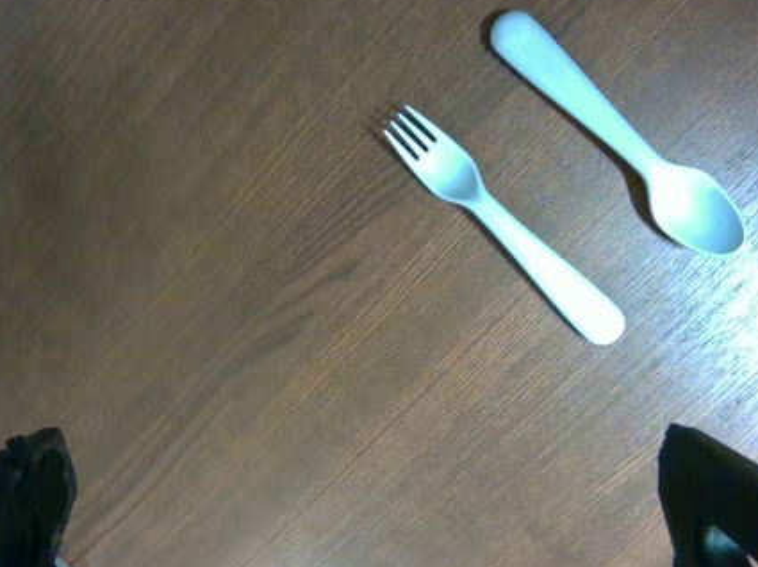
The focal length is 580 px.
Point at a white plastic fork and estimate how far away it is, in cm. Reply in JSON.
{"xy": [434, 156], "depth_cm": 29.1}
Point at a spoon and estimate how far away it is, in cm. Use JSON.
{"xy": [696, 213], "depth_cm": 28.4}
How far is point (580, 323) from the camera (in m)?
0.297
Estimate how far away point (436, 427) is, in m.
0.318
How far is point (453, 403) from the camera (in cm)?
31.5
